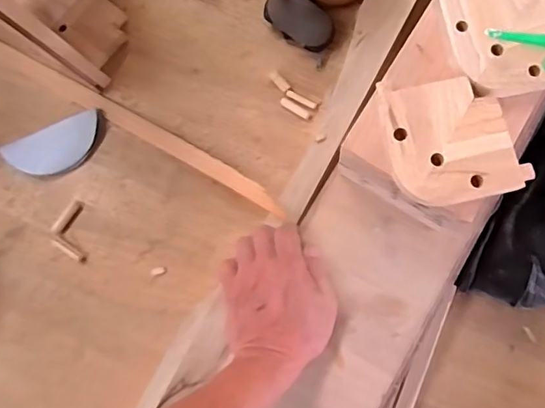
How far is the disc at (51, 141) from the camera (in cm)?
59.4
